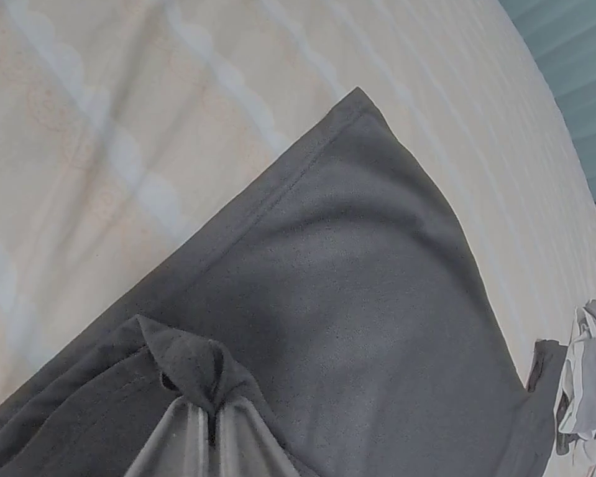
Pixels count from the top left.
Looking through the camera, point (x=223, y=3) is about 17.3 cm away.
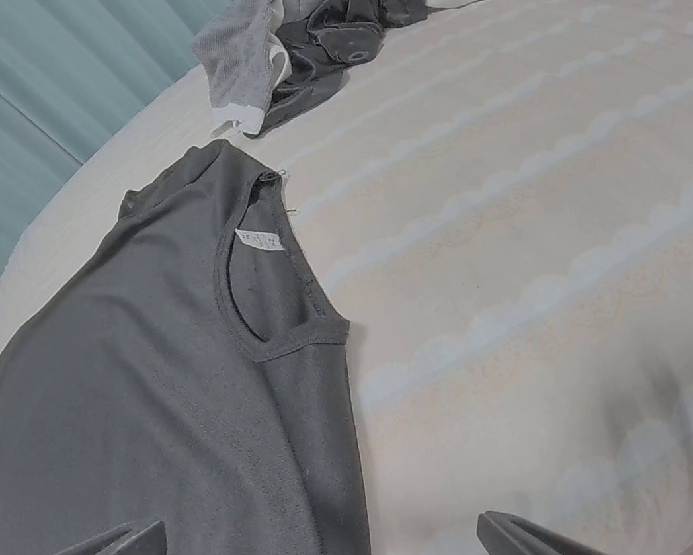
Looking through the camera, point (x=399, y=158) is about 25.2 cm away.
